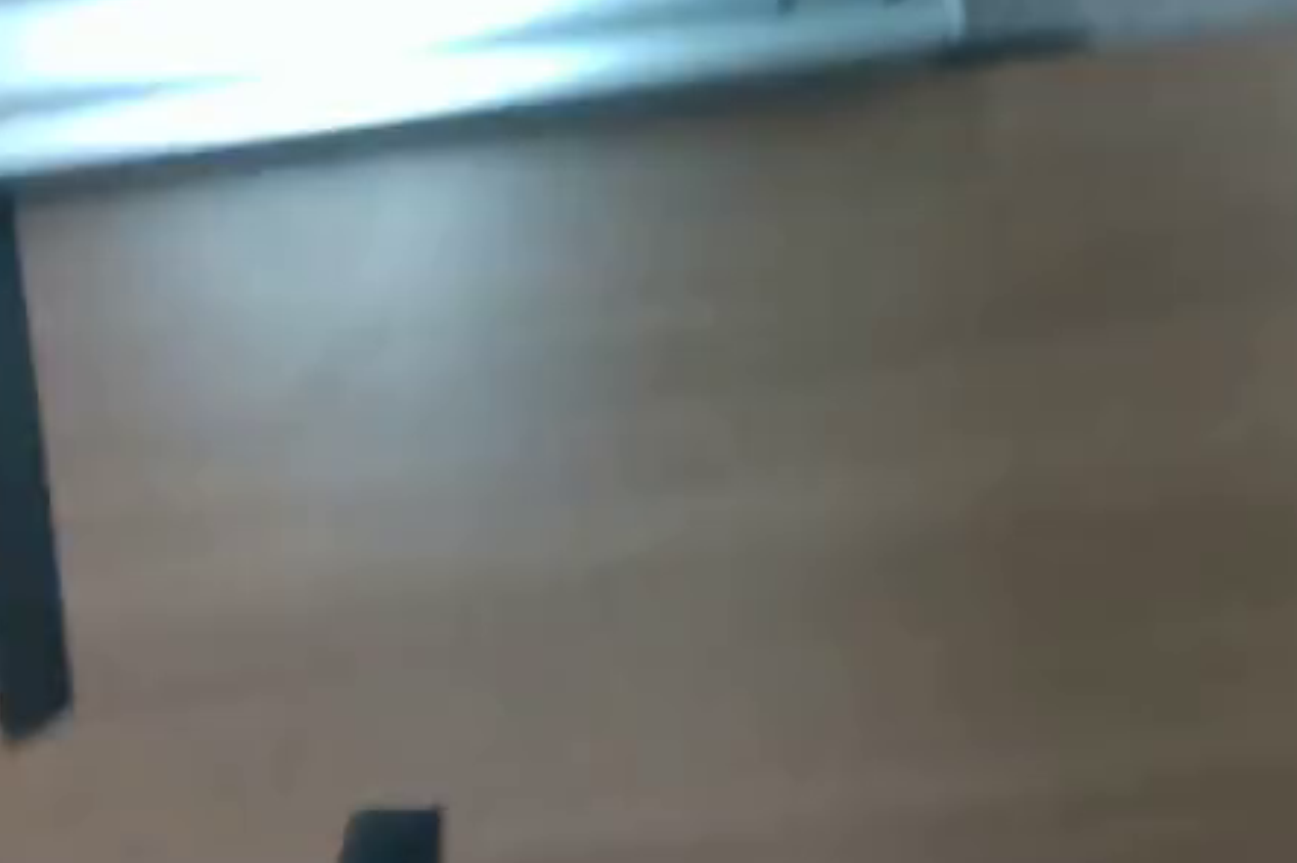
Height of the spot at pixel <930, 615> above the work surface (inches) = 0.0
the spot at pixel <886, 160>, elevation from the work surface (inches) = 0.0
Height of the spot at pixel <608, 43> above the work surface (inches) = 2.1
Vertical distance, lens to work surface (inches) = 21.2
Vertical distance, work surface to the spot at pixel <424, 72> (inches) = 2.2
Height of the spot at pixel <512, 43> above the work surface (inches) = 2.1
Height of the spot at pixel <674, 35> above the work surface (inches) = 2.1
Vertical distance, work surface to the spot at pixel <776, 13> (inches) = 2.0
